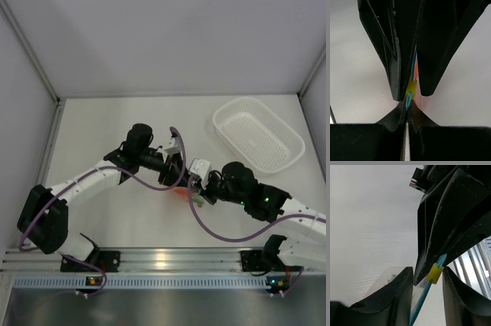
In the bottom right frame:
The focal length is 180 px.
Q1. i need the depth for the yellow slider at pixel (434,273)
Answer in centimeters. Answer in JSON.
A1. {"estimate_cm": 13.8}

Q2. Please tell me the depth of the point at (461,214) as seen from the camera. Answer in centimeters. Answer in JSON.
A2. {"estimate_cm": 11.6}

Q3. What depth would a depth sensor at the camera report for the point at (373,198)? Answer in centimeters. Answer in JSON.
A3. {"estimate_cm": 44.8}

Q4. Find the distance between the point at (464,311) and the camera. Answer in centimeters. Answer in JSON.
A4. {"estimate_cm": 5.9}

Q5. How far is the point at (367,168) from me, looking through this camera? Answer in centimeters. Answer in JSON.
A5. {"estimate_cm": 49.6}

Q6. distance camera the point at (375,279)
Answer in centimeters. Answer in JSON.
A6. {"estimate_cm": 35.1}

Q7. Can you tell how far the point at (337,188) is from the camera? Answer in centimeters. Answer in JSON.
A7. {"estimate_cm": 44.1}

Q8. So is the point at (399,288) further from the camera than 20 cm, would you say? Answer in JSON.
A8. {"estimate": false}

